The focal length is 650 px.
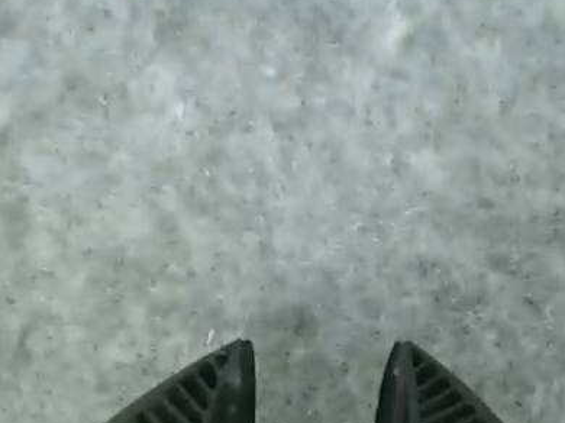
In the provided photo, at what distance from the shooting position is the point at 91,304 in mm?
155

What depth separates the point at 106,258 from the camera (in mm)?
156

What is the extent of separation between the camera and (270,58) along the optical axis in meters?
0.162

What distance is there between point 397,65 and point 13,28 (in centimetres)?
9.2

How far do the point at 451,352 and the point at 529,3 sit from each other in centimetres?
8.8

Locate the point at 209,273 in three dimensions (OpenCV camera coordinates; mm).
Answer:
(-18, 15, 157)

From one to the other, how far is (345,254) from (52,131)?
0.076 m

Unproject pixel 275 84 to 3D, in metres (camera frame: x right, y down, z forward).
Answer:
(-0.002, -0.031, 0.162)

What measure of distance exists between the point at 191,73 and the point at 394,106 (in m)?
0.050

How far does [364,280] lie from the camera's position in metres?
0.158

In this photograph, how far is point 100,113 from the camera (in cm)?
16.0

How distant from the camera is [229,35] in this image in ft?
0.533

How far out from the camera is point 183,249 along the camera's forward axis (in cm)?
15.7

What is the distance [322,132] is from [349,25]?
0.027 meters

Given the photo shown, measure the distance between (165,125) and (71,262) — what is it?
0.040 meters

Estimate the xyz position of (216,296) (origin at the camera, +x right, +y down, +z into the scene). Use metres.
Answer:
(-0.016, 0.020, 0.157)

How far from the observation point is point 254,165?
16.0 cm

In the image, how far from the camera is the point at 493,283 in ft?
0.520
